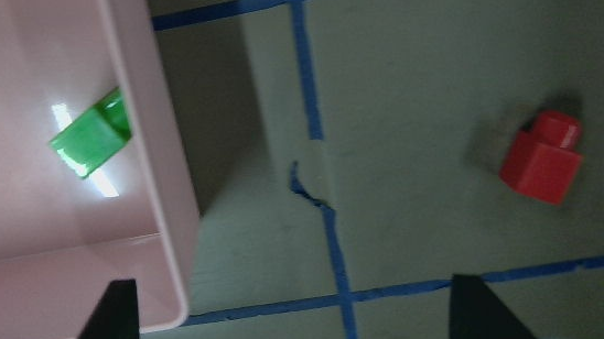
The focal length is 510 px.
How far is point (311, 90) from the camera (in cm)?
36.0
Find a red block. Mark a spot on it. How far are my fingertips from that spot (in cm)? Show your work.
Where the fingertips would meet: at (291, 288), depth: about 16.0 cm
Red block: at (541, 164), depth: about 34.4 cm
Forward = object depth - fingertip depth = 34.4 - 16.0 = 18.4 cm
Right of the fingertips: about 18.2 cm
Down from the fingertips: about -1.7 cm
Distance = sqrt(forward^2 + right^2 + down^2) = sqrt(18.4^2 + 18.2^2 + (-1.7)^2) = 25.9 cm
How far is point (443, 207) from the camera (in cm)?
38.0
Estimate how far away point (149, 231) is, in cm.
39.5
